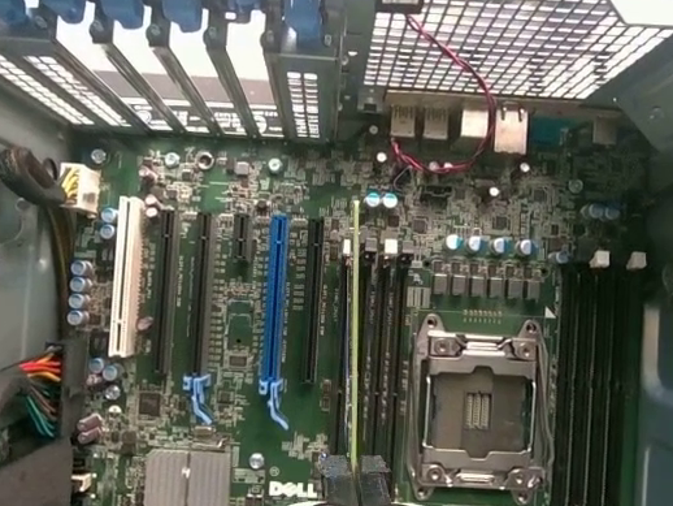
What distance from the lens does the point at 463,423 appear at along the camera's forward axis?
0.914 feet

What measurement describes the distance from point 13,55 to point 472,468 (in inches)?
11.32

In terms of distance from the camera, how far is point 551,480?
27.7 cm

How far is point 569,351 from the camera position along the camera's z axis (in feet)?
0.93

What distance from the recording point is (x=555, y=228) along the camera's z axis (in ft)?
0.96

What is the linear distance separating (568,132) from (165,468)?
29.0 cm

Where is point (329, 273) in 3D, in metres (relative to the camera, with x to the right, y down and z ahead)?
(-0.004, 0.012, 0.287)

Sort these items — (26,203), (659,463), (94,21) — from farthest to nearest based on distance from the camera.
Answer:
(659,463) → (26,203) → (94,21)

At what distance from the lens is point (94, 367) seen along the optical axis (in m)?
0.27

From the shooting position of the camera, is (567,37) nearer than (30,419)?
Yes

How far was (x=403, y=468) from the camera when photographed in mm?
277

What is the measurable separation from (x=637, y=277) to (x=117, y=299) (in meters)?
0.29

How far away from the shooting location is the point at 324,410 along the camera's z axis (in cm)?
28.0

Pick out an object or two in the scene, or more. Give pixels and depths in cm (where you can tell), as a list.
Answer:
- motherboard [140,411]: 27.7 cm
- processor socket [477,411]: 27.9 cm
- ram [356,338]

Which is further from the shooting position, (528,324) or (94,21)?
(528,324)

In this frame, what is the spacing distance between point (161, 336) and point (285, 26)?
0.563 feet

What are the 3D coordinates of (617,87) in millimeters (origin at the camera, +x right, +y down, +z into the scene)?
(130, -76, 241)

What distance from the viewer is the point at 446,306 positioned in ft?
0.94
